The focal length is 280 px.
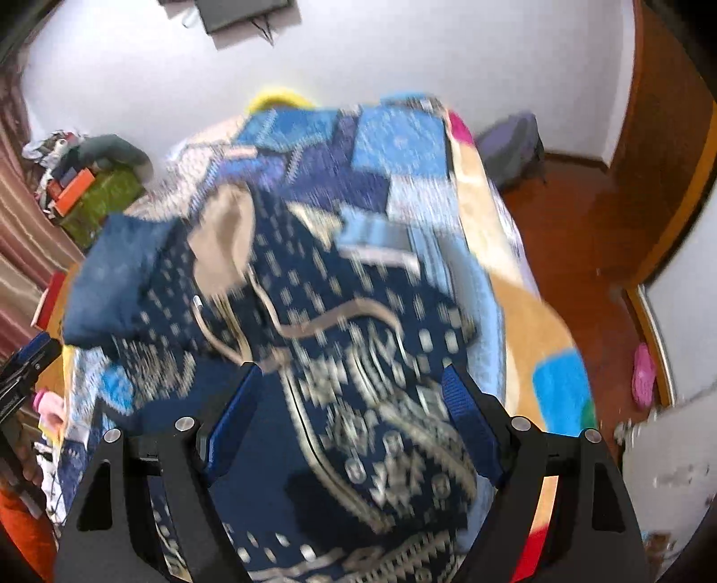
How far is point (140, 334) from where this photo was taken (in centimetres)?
26.9

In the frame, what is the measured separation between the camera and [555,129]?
3.550ft

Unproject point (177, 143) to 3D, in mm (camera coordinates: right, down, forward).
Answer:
(-975, -865, 1164)

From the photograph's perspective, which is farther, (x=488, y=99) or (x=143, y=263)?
(x=488, y=99)

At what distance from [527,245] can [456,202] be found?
2.479ft

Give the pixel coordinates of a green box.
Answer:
[100,197]

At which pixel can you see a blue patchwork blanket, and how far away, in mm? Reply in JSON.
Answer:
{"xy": [394, 148], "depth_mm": 512}

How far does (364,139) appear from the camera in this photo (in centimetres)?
51.6

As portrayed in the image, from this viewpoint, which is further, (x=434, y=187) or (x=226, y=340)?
(x=434, y=187)

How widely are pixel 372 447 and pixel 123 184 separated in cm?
184.1

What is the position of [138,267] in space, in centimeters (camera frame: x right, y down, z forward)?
(-32.8, -4.5, 33.5)

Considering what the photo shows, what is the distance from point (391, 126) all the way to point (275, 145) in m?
0.26

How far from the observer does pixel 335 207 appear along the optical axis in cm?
38.3

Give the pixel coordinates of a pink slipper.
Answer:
(644, 374)

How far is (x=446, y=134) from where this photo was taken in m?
0.52

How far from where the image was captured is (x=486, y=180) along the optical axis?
513 mm

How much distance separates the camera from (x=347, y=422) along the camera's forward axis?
185 mm

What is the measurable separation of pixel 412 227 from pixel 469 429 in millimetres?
337

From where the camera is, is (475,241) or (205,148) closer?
(475,241)

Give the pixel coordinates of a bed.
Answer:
[529, 287]

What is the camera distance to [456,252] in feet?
1.07
